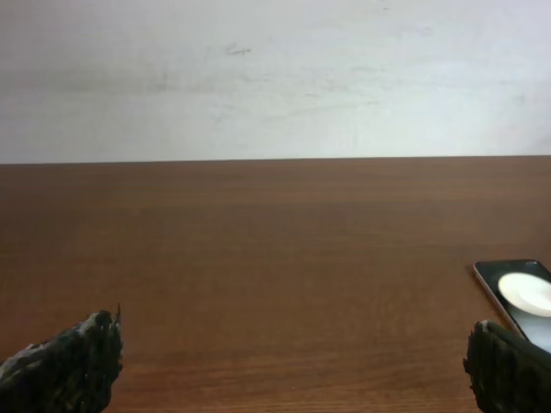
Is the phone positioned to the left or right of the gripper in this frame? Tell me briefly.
My answer: right.
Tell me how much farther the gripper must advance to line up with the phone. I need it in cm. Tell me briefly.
Looks like 17.8 cm.
